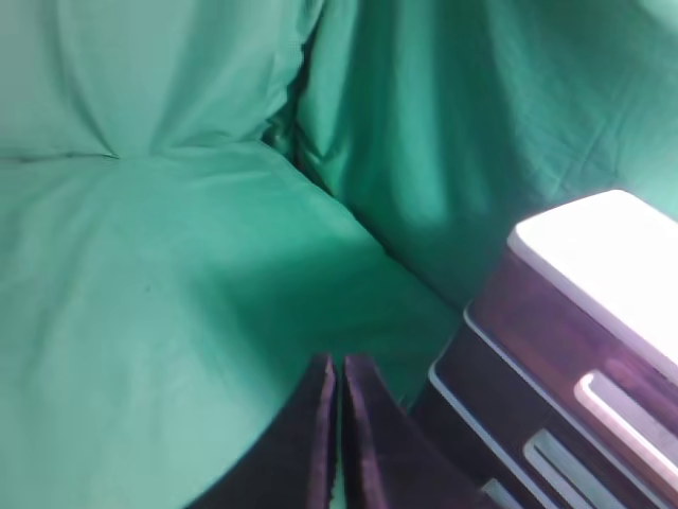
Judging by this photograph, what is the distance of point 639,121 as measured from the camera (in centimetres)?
57.4

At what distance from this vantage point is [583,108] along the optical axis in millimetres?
626

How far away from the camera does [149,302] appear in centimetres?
66.6

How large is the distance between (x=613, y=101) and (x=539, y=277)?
0.925ft

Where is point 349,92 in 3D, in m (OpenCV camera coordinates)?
(0.014, -0.252, 0.919)

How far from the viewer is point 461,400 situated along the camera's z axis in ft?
1.76

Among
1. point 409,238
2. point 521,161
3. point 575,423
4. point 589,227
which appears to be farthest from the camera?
point 409,238

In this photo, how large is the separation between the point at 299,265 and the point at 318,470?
73.4 centimetres

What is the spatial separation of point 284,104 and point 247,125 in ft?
0.27

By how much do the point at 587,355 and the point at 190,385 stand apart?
1.344 feet

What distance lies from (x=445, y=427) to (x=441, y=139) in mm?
427

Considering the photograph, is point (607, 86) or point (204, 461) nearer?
point (204, 461)

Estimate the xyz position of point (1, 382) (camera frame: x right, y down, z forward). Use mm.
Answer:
(-345, 149, 532)

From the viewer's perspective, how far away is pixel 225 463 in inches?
20.73

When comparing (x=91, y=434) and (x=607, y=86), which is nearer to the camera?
(x=91, y=434)

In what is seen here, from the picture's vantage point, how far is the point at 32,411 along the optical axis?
0.52 metres

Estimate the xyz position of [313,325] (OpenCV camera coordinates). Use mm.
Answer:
(-39, 123, 712)

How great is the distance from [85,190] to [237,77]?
307 mm

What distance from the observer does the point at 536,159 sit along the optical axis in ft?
2.25

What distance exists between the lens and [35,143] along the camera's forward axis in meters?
0.79

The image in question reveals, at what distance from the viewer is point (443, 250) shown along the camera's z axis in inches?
32.50

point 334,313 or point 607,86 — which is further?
point 334,313

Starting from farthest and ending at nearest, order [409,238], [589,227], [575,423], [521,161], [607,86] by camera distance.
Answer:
[409,238], [521,161], [607,86], [589,227], [575,423]
